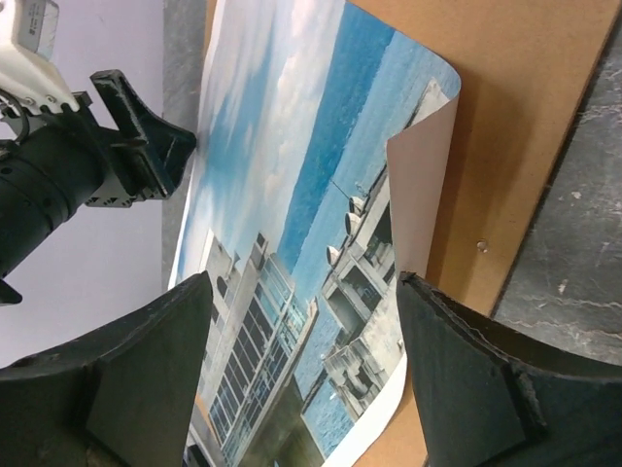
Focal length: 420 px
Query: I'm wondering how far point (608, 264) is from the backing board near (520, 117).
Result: 58 mm
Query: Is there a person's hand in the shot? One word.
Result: No
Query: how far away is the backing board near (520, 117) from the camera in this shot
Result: 152 mm
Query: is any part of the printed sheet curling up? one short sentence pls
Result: Yes, its right-hand edge is curled up.
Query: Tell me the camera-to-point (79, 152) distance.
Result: 286 mm
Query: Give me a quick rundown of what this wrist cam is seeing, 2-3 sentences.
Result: Two dark gripper fingers reach in from the bottom of the frame, over a printed sheet showing buildings and a blue, cloudy sky. The sheet lies on a brown board with one edge curled up, on a dark, speckled grey surface. Another piece of robot hardware, black and white, comes in from the left, and there's a pale lilac area behind it.
